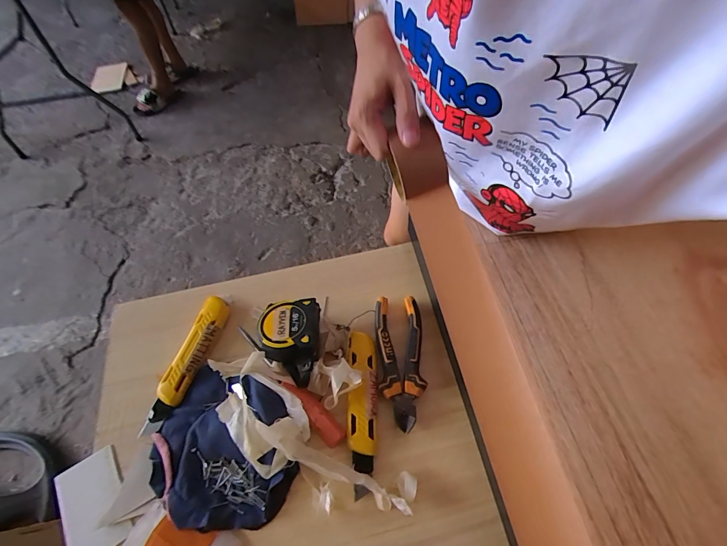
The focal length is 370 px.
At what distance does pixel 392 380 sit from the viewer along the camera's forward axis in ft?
1.268

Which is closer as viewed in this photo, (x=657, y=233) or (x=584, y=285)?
(x=584, y=285)

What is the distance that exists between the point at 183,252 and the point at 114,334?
1173mm

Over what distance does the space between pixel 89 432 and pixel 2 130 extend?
1.886 metres

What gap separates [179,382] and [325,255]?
106.1cm

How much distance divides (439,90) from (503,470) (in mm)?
297

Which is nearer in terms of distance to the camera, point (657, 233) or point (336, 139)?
point (657, 233)

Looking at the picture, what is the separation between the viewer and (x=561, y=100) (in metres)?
0.236

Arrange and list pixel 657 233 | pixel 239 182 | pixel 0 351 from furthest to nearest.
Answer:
pixel 239 182, pixel 0 351, pixel 657 233

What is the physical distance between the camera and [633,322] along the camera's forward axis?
0.393 m

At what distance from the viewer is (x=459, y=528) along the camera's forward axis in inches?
13.25

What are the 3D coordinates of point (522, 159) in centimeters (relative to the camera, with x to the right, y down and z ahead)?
(12.9, -9.2, 30.0)

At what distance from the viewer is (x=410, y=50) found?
30.4 centimetres

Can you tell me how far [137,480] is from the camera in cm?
36.1

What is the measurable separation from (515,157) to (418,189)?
0.105 metres

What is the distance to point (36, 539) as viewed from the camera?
0.701m

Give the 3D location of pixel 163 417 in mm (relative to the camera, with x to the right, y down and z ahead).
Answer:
(-214, 155, 395)

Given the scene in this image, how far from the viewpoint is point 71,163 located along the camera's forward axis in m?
1.868

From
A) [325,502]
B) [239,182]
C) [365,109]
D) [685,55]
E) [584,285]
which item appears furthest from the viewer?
[239,182]

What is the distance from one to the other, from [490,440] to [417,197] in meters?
0.236

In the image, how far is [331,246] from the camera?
1477 mm

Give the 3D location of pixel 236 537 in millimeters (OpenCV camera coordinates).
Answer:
(-114, 237, 331)
